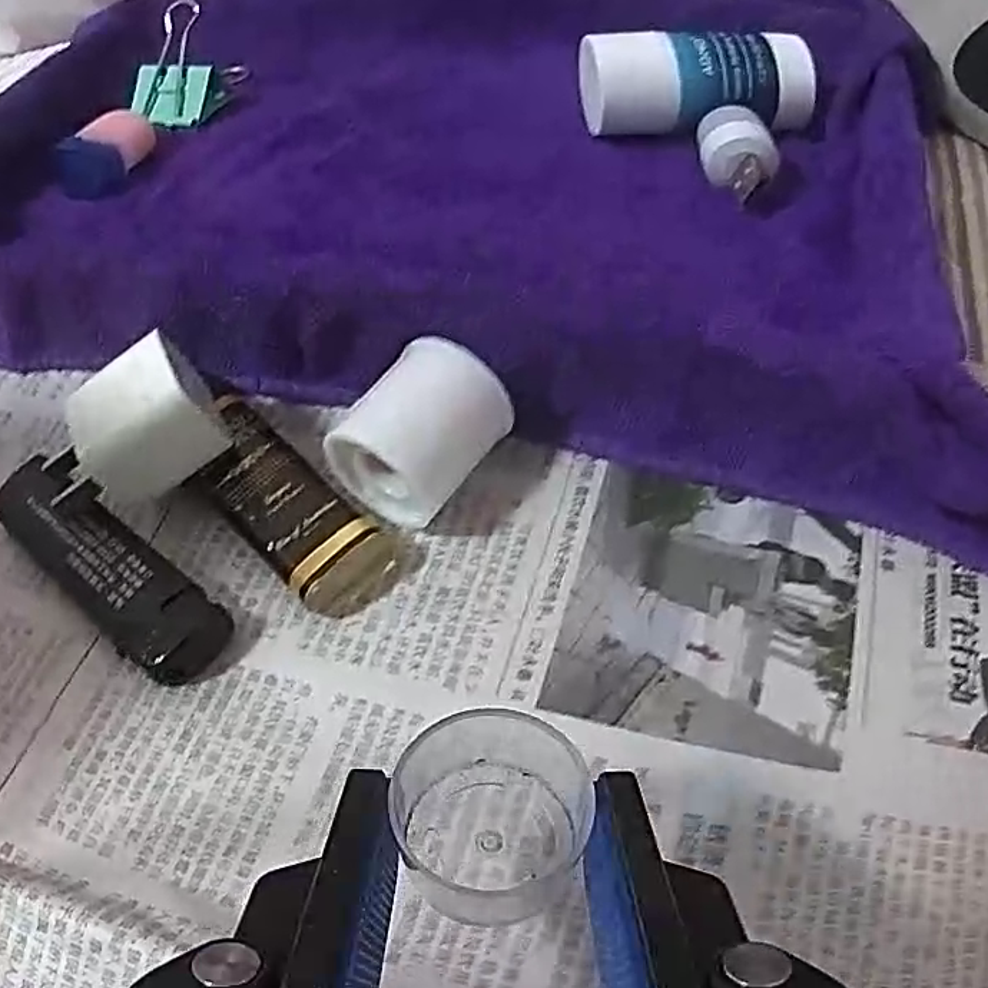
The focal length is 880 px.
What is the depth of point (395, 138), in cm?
28.0
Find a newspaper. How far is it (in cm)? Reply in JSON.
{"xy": [955, 791], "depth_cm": 15.0}
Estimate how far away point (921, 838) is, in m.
0.14
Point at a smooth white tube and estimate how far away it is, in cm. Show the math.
Position in the image: (438, 410)
Endpoints: (359, 501), (480, 362)
Apparent size = √((480 - 359)² + (501 - 362)²) = 184 px
True size ≈ 4.1 cm
Distance from the camera = focal length × true size / apparent size = 880 × 4.1 / 184 = 19.6 cm
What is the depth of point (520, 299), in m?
0.18
